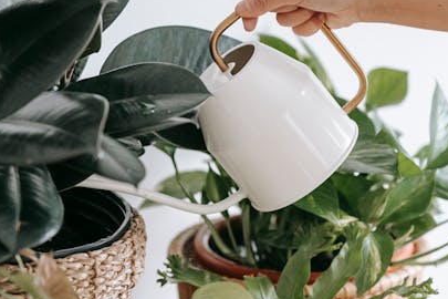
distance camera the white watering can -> 46.1 inches
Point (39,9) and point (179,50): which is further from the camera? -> point (179,50)
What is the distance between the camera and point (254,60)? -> 46.8 inches
